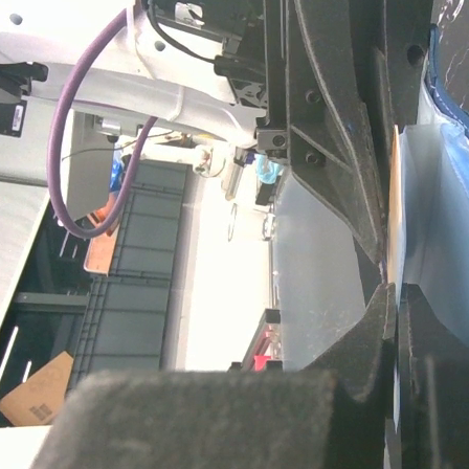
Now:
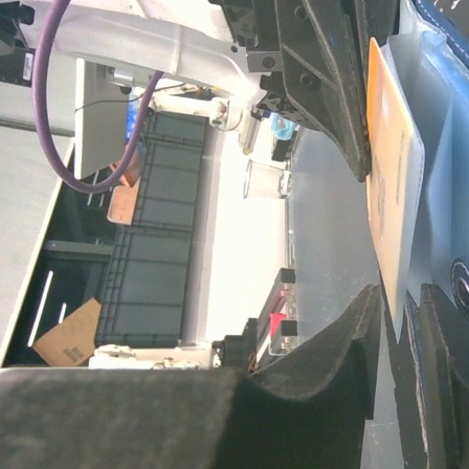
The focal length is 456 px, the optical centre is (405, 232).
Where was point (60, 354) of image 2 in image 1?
[26, 412]
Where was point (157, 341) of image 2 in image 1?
hidden
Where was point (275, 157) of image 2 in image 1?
[259, 201]
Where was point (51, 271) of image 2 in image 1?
[17, 326]
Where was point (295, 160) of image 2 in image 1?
[279, 204]
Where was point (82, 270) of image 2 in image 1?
[51, 324]
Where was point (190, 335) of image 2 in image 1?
hidden
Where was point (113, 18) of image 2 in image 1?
[117, 71]
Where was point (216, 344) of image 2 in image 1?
hidden
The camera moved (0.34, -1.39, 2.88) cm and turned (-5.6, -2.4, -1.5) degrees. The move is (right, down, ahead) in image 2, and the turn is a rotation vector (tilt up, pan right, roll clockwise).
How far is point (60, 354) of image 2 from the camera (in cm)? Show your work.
Same point in image 1: (26, 412)
Lens distortion: too large to triangulate
Estimated depth ~ 209.0 cm
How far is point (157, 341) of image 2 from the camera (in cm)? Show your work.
Same point in image 1: hidden, so can't triangulate
Estimated depth ~ 208.2 cm
